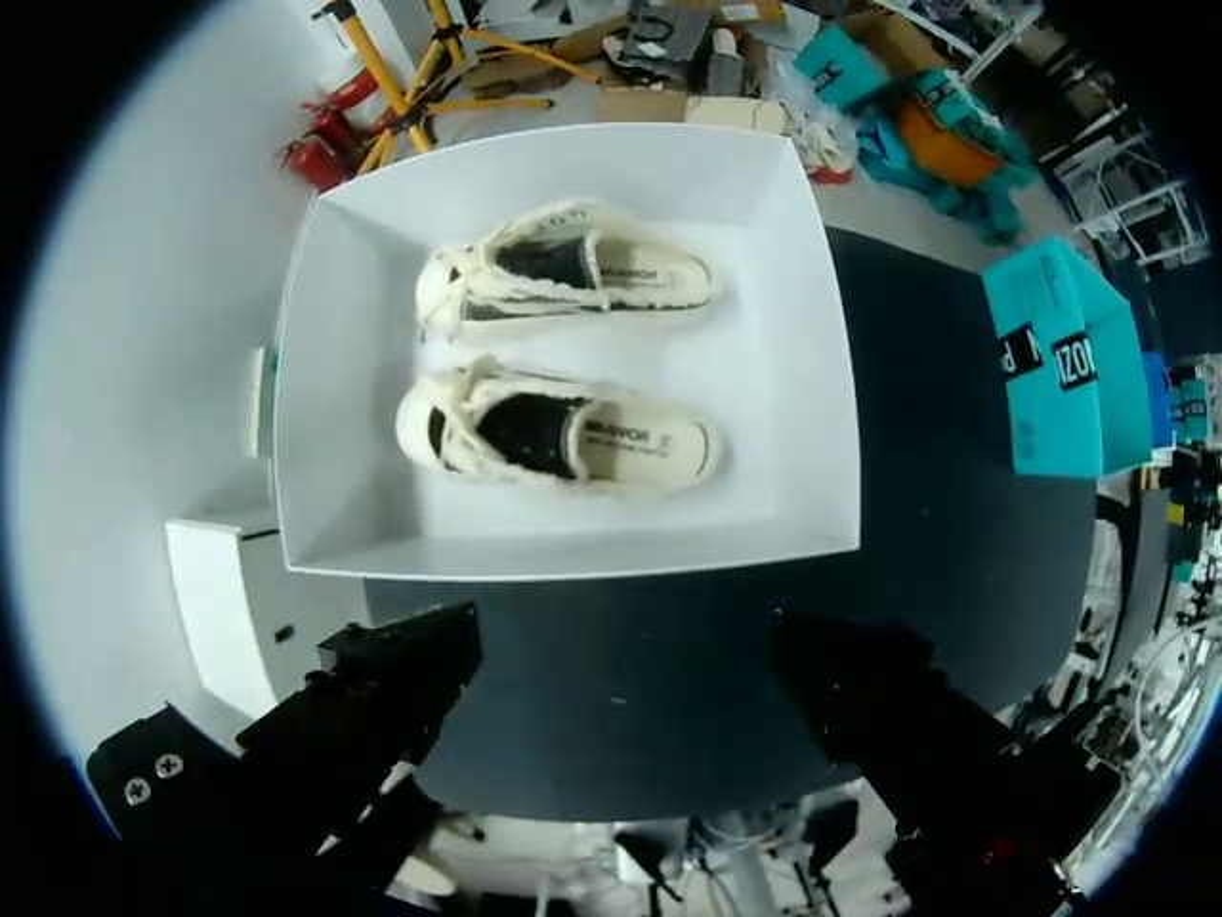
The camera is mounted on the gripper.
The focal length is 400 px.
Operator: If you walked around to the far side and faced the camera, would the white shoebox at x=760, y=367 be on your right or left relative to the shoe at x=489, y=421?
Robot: Left
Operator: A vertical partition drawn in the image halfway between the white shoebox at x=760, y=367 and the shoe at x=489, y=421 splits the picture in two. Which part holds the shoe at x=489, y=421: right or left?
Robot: Left
